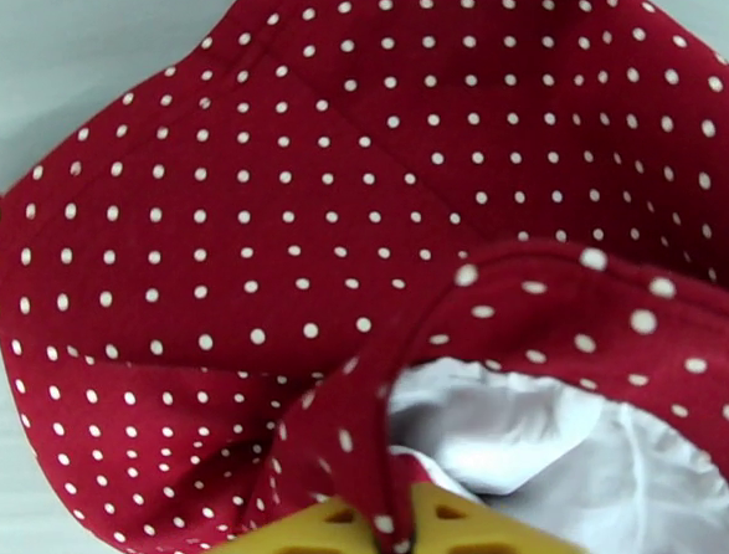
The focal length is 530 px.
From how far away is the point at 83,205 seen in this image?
13.3 cm

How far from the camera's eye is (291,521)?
0.07 m

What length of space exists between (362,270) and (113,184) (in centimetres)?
8.0

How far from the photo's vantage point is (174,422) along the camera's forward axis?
0.487ft

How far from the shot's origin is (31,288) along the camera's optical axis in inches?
5.06

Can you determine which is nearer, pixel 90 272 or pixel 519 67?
pixel 90 272

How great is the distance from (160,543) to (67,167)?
0.423 feet

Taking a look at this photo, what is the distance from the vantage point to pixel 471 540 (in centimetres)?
6.8

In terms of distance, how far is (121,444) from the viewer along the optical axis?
0.14 meters

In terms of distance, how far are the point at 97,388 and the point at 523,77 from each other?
0.17 m

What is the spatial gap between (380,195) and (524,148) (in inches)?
2.03

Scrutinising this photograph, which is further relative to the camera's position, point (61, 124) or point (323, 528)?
point (61, 124)

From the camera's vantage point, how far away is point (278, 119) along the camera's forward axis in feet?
0.50

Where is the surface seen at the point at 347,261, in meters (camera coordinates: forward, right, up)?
(0.160, -0.005, 0.005)

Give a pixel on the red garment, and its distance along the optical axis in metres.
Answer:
(424, 167), 0.165 metres

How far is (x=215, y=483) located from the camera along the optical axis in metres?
0.16

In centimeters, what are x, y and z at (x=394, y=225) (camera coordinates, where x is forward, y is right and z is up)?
(16.4, 0.9, 1.6)
